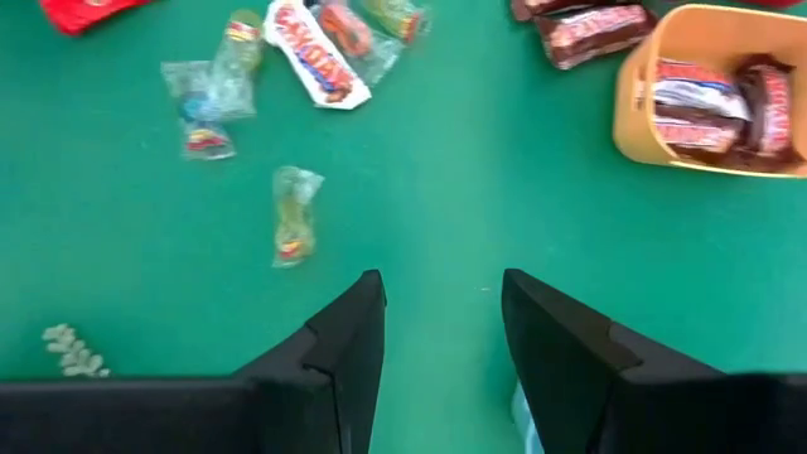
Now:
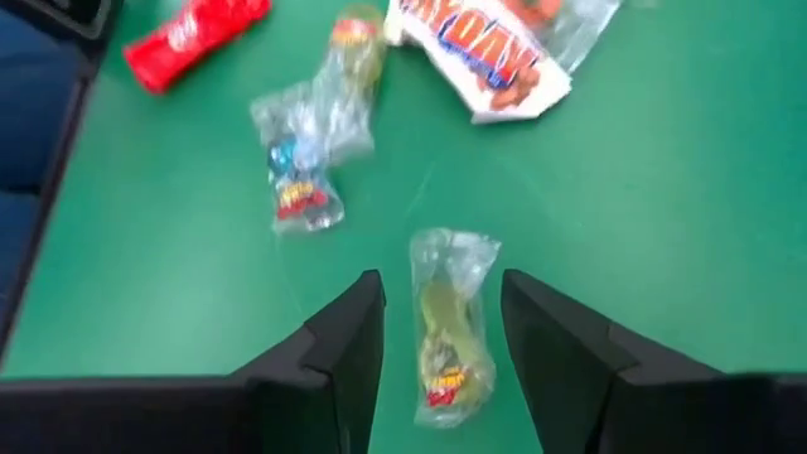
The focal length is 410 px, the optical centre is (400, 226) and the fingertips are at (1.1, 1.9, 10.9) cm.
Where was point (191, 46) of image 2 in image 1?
[105, 3]
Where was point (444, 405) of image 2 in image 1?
[287, 258]
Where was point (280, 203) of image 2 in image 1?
[189, 140]
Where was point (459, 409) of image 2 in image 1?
[295, 259]
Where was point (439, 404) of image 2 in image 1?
[285, 257]
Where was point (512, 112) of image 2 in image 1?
[337, 105]
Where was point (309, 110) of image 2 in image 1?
[210, 80]
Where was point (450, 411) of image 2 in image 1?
[290, 261]
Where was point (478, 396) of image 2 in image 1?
[305, 252]
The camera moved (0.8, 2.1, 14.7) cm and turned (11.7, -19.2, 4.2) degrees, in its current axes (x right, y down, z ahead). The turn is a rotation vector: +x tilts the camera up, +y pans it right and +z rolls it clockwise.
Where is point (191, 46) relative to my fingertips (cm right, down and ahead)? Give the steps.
Match in image 1: (105, 3)
Lens distortion: small
Without the rotation = (105, 3) rotated by (-11.7, 19.2, -4.2) degrees = (282, 139)
Shift in y = 139 - 46 = 93 px
Pixels from centre = 139 - 226 = -87 px
Depth = (focal length * move down - pixels from centre * move ahead) / shift = (410 * 2.1 - (-87) * 14.7) / 93 = (861 - (-1278.9)) / 93 = 2139.9 / 93 = 23.0 cm
Right of the camera: about -11.9 cm
Down from the camera: about -10.2 cm
Offset = (right, down, depth) - fingertips = (-11.9, -10.2, 23.0) - (1.1, 1.9, 10.9) = (-13.0, -12.1, 12.1) cm
Would the fingertips close on that exact spot? no
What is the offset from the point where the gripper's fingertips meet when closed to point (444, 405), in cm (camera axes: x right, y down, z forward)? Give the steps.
Match in image 1: (287, 258)
Lens distortion: small
Without the rotation = (287, 258) rotated by (-11.7, 19.2, -4.2) degrees = (432, 346)
Shift in y = 346 - 405 = -59 px
Pixels from centre = 346 - 226 = 120 px
Depth = (focal length * move down - pixels from centre * move ahead) / shift = (410 * 2.1 - 120 * 14.7) / (-59) = (861 - 1764) / (-59) = -903 / (-59) = 15.3 cm
Right of the camera = (x - centre x) * depth / focal length = (444 - 400) * 15.3 / 410 = 1.6 cm
Down from the camera = (y - centre y) * depth / focal length = (405 - 226) * 15.3 / 410 = 6.7 cm
Offset = (right, down, depth) - fingertips = (1.6, 6.7, 15.3) - (1.1, 1.9, 10.9) = (0.5, 4.8, 4.4) cm
Would the fingertips close on that exact spot? no
